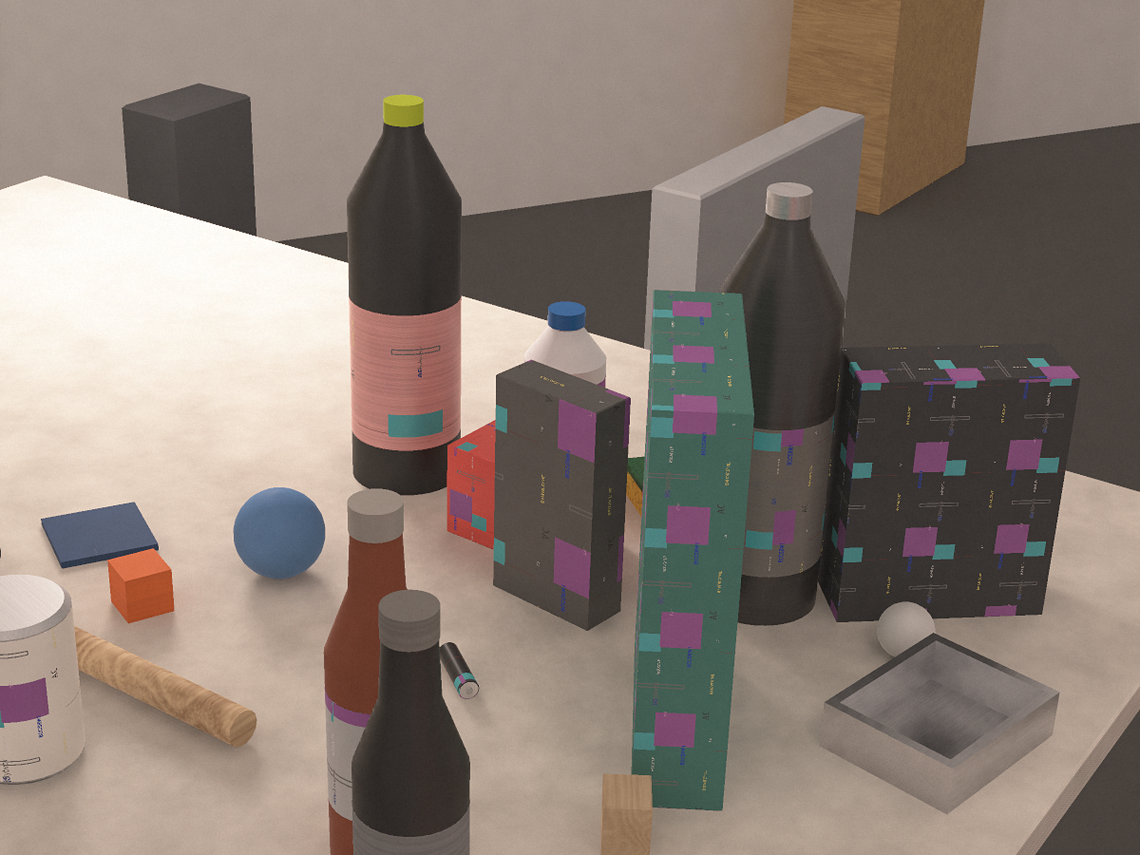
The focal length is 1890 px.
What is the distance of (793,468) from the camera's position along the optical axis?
4.247 ft

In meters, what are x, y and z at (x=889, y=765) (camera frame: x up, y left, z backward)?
(-0.211, -0.199, -1.178)

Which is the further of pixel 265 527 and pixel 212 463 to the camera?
pixel 212 463

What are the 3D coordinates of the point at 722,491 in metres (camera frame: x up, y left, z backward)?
(-0.036, -0.085, -1.057)

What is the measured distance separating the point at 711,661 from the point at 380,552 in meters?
0.22

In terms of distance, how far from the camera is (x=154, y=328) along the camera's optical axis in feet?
5.90

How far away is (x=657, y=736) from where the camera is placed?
1130mm

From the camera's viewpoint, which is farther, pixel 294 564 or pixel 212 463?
pixel 212 463

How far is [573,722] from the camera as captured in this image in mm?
1233

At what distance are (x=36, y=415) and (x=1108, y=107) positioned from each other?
3.96m

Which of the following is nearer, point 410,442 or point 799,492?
point 799,492

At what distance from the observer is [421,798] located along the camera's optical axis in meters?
0.93

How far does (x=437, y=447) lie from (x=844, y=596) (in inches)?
13.94

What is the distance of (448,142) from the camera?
13.654ft

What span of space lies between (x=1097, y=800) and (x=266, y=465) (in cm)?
129.9

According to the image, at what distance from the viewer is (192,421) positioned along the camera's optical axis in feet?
5.31

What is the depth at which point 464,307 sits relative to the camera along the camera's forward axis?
6.126 ft
